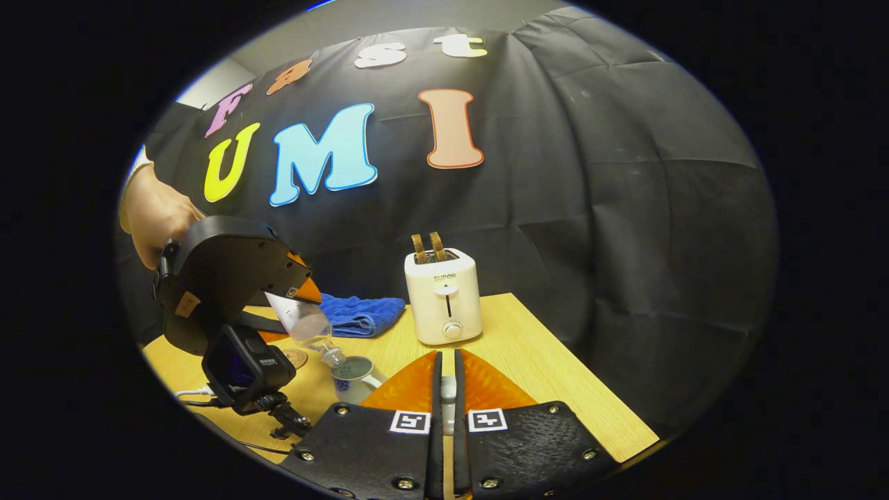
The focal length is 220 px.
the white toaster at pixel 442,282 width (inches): 5
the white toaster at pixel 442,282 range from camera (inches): 14
